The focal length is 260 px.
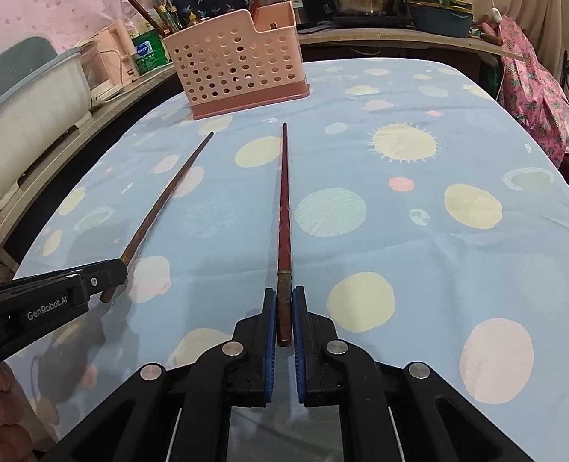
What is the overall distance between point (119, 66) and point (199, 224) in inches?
31.73

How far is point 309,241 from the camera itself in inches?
6.50

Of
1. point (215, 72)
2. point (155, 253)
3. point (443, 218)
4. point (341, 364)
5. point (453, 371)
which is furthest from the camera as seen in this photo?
point (215, 72)

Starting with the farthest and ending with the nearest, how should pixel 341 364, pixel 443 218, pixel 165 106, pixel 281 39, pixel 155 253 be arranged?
pixel 165 106, pixel 281 39, pixel 155 253, pixel 443 218, pixel 341 364

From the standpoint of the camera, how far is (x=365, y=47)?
0.636 meters

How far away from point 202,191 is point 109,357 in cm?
16.0

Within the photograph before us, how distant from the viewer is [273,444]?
90mm

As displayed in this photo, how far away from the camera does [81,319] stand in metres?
0.160

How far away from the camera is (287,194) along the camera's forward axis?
0.624 feet

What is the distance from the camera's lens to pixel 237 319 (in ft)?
0.458

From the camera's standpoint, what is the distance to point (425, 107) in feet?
0.838

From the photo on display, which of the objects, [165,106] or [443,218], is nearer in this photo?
[443,218]

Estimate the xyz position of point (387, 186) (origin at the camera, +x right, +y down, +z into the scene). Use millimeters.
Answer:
(75, -32, 181)

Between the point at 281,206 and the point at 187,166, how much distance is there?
143mm

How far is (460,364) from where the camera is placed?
0.093 metres

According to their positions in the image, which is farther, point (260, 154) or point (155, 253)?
point (260, 154)

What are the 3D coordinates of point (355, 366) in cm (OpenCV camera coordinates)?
(2.0, 3.8, 6.5)

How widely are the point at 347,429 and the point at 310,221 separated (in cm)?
13.9

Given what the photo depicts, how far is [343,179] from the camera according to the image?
0.646 ft

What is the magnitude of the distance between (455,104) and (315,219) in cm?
25.6

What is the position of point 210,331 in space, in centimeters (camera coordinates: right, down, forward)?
(-4.1, 5.6, 13.7)

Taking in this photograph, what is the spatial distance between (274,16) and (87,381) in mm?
465

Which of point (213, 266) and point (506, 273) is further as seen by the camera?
point (213, 266)
